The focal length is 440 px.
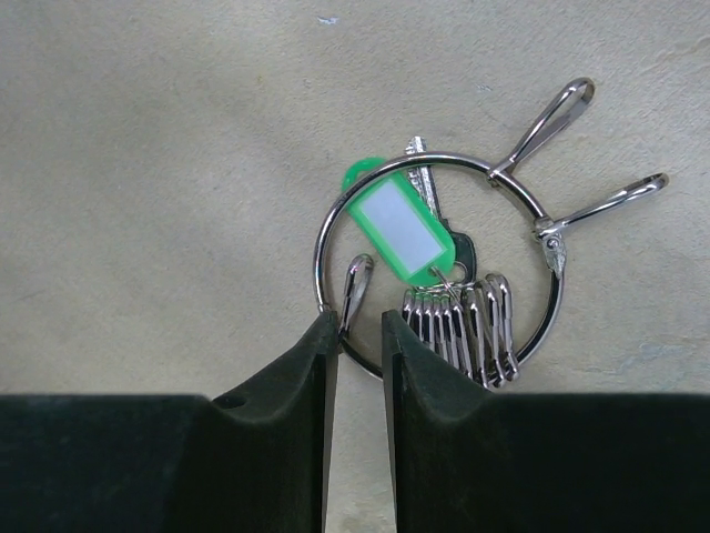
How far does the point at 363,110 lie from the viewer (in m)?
0.14

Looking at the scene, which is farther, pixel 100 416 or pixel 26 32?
pixel 26 32

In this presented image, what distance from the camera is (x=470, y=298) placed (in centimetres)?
14.6

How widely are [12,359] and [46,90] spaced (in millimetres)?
123

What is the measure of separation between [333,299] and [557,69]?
105mm

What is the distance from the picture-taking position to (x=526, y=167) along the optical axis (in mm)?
138

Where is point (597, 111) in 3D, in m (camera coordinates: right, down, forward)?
(0.071, -0.049, 0.131)

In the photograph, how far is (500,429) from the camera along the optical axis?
3.4 centimetres

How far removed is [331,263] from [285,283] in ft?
0.07

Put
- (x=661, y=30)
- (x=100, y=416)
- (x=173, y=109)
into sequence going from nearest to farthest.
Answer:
(x=100, y=416) < (x=661, y=30) < (x=173, y=109)

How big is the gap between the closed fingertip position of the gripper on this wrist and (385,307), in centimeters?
1.3

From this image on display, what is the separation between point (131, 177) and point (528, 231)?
0.15 meters

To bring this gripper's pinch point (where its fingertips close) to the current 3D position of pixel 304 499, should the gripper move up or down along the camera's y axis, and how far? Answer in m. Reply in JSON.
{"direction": "down", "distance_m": 0.022}

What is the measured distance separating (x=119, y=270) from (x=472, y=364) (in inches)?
5.69

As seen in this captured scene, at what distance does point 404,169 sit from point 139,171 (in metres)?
0.10

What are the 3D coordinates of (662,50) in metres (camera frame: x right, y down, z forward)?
(0.087, -0.064, 0.124)

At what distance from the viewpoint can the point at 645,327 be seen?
0.14 metres

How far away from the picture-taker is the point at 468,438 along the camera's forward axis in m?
0.04

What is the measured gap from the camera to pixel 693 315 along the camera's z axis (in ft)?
0.45

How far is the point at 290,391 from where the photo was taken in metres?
0.08

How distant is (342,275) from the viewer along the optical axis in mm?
159

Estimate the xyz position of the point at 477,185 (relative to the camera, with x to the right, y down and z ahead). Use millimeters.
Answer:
(38, -28, 143)

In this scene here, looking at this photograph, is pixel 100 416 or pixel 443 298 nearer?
pixel 100 416

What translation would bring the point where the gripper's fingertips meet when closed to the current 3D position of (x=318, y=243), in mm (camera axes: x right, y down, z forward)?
(-14, -26, 6)

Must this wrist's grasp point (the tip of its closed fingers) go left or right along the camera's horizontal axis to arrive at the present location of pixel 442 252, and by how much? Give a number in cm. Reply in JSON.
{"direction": "right", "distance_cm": 2.8}

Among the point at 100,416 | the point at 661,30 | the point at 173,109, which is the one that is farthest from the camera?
the point at 173,109

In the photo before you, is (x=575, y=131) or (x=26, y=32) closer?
(x=575, y=131)
